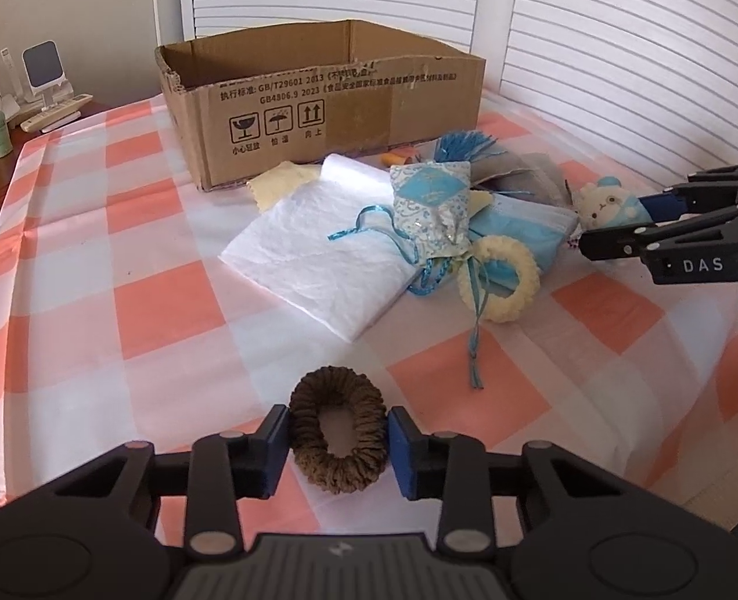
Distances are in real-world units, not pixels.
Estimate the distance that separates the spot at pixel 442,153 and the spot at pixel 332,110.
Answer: Estimated: 90 millimetres.
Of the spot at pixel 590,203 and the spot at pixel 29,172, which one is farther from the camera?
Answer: the spot at pixel 29,172
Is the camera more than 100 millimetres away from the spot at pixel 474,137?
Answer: yes
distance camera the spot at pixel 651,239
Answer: That's 187 millimetres.
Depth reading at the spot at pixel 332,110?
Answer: Its depth is about 290 millimetres.
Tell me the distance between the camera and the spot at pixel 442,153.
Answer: Roughly 318 millimetres from the viewpoint.
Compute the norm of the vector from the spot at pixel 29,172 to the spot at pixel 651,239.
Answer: Straight line: 502 millimetres.
